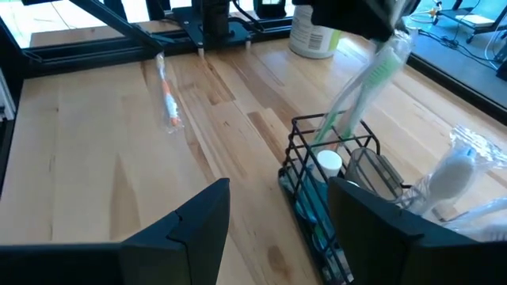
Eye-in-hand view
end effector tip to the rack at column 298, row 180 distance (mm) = 167
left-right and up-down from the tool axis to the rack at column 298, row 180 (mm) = right: 31; down: 78
